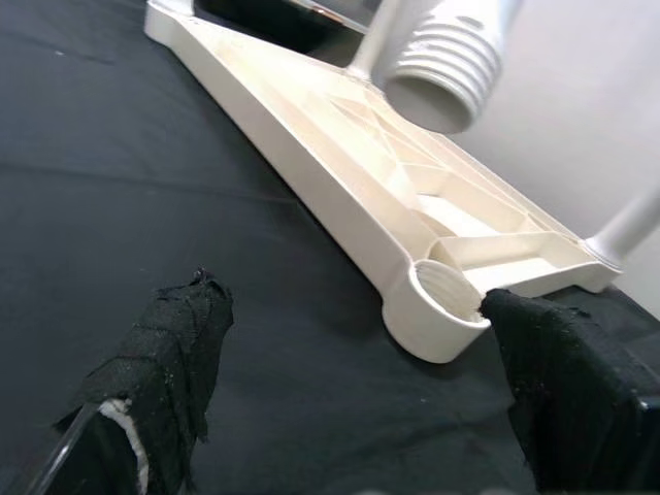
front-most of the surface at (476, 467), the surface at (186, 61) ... the surface at (476, 467)
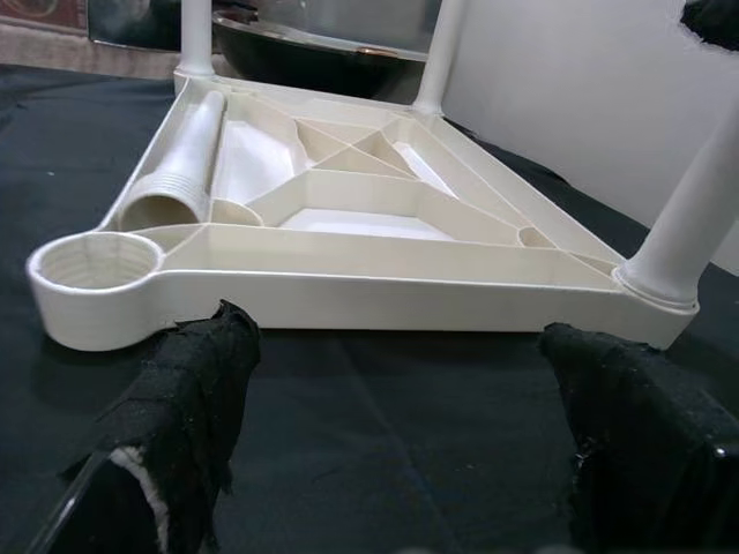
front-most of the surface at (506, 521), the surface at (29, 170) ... the surface at (506, 521)
